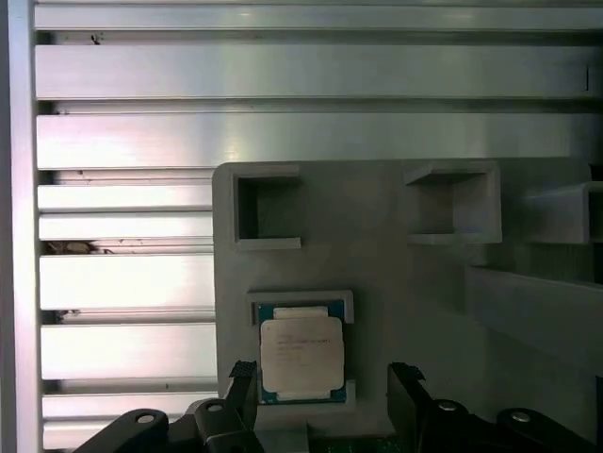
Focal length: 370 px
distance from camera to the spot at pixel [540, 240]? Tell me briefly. The spot at pixel [540, 240] appears at a camera distance of 0.200 meters.
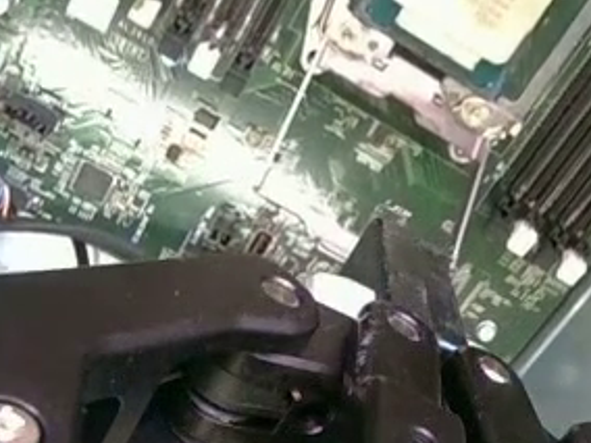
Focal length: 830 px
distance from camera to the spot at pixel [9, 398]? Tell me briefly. The spot at pixel [9, 398] appears at a camera distance of 0.073 meters.
